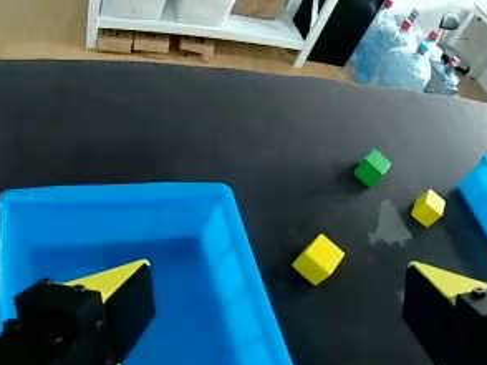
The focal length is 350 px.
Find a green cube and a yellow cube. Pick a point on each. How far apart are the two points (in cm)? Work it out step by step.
Green cube: at (373, 166), depth ~ 40.4 cm
Yellow cube: at (322, 256), depth ~ 29.4 cm
Difference across the image ~ 10.3 cm
Depth difference = 40.4 - 29.4 = 11.0 cm
Total distance = sqrt(difference across the image**2 + depth difference**2) = sqrt(10.3**2 + 11.0**2) = 15.1 cm
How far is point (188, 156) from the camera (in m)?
0.343
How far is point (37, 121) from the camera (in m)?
0.290
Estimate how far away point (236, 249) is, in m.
0.234
